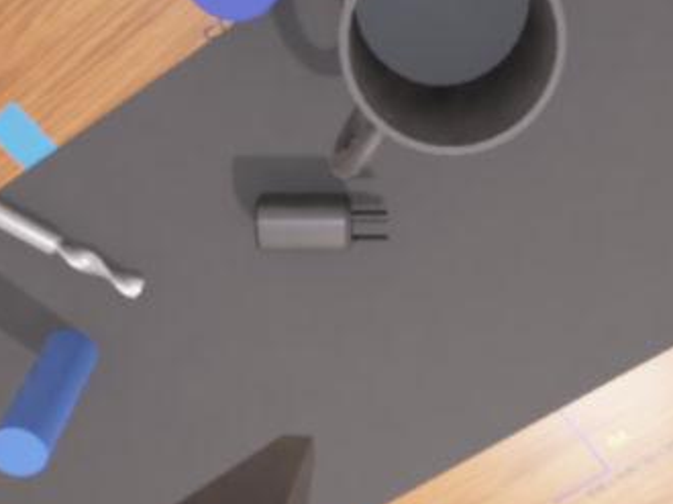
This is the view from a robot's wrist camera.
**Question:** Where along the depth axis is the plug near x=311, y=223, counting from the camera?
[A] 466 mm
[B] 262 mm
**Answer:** A

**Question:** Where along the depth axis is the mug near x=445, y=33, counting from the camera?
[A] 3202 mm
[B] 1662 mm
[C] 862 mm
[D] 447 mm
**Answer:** D

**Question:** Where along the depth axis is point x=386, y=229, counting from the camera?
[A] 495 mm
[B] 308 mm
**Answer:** A

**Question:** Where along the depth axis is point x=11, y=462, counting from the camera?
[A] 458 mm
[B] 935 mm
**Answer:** A

